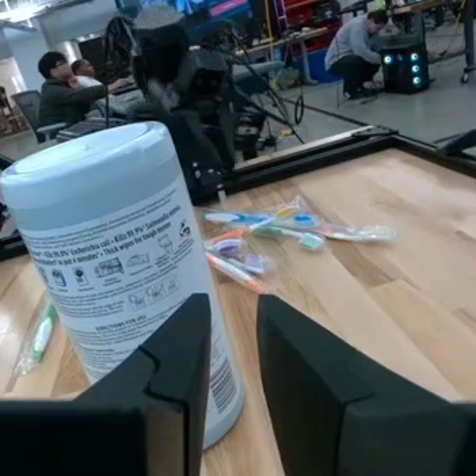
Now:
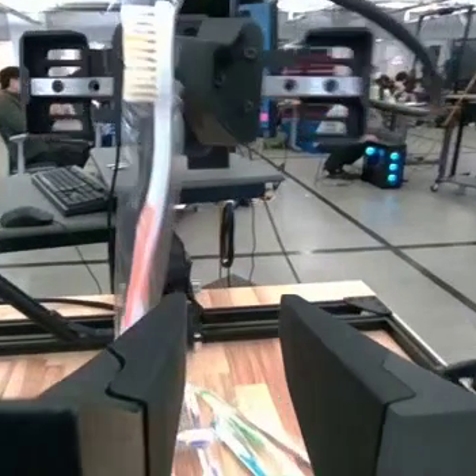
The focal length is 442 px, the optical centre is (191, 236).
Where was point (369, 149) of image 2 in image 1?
[386, 59]
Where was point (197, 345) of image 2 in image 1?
[222, 197]
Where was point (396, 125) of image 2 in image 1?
[411, 26]
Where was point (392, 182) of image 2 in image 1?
[418, 84]
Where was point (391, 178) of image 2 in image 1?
[416, 81]
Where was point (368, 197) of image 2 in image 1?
[395, 106]
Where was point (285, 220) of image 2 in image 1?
hidden
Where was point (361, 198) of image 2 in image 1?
[388, 109]
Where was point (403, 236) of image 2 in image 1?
[437, 133]
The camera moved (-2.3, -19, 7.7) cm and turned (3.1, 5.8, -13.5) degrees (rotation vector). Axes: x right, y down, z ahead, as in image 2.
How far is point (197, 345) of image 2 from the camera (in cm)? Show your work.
Same point in image 1: (222, 197)
Lens distortion: small
Without the rotation = (222, 197) rotated by (-3.1, -5.8, 13.5) degrees = (183, 224)
Shift in y = 224 - 345 = -121 px
Pixels from centre = 224 - 236 = -12 px
Depth = (focal length · move down - pixels from centre · move ahead) / shift = (442 · (-19) - (-12) · 7.7) / (-121) = (-8398 - (-92.4)) / (-121) = -8305.6 / (-121) = 68.6 cm
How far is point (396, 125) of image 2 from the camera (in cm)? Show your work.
Same point in image 1: (411, 26)
Lens distortion: small
Without the rotation = (411, 26) rotated by (-3.1, -5.8, 13.5) degrees = (391, 111)
Shift in y = 111 - 125 = -14 px
Pixels from centre = 111 - 236 = -125 px
Depth = (focal length · move down - pixels from centre · move ahead) / shift = (442 · (-19) - (-125) · 7.7) / (-14) = (-8398 - (-962.5)) / (-14) = -7435.5 / (-14) = 531.1 cm
